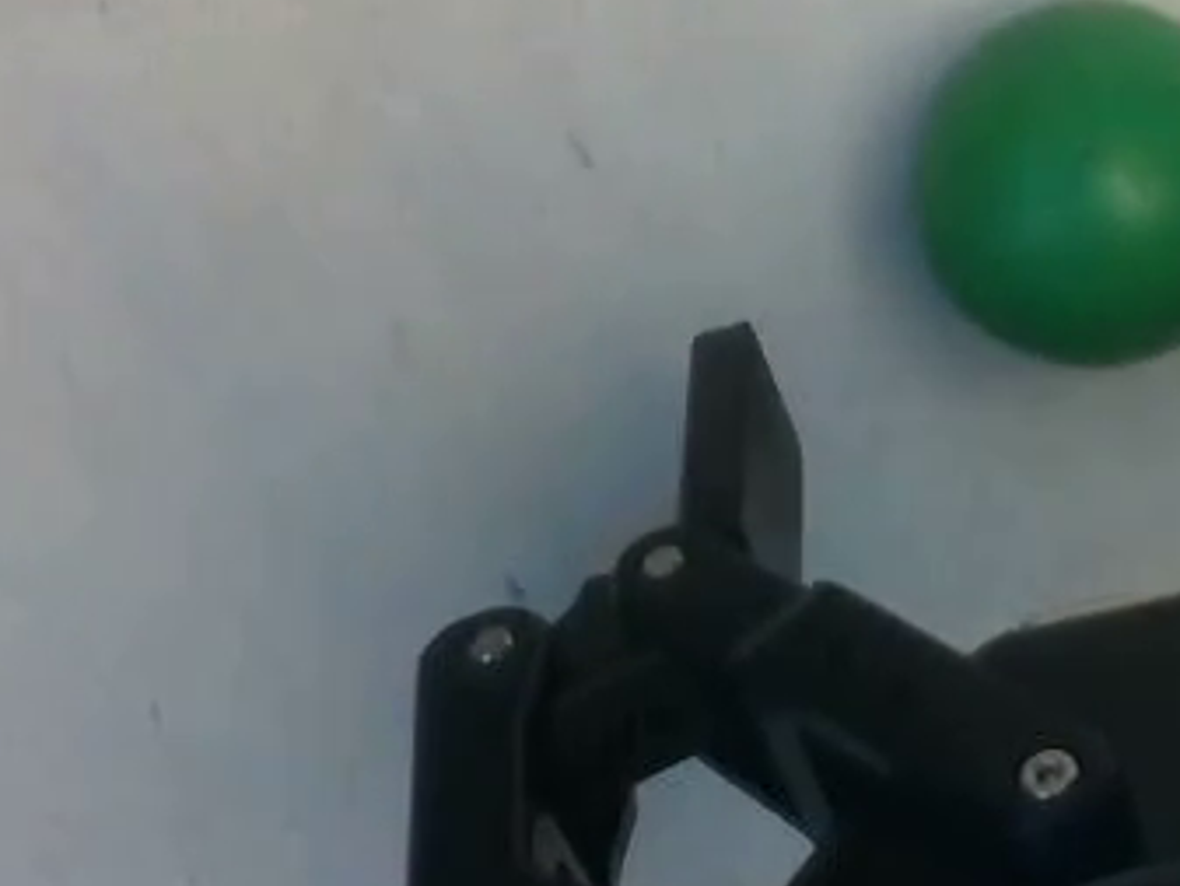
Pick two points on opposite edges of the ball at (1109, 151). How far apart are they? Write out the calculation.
Actual size ≈ 4.2 cm
Edge pixels: (1012, 345), (1175, 20)
Size in the image = √((1175 − 1012)² + (345 − 20)²) = 364 px
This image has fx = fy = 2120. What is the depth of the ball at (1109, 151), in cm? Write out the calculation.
Distance from the camera = focal length × actual size / size in the image = 2120 × 4.2 / 364 = 24.5 cm
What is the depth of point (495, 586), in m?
0.310
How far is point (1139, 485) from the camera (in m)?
0.310
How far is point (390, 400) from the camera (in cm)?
29.0
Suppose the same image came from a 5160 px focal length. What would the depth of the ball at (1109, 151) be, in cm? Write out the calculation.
Distance from the camera = focal length × actual size / size in the image = 5160 × 4.2 / 364 = 59.5 cm
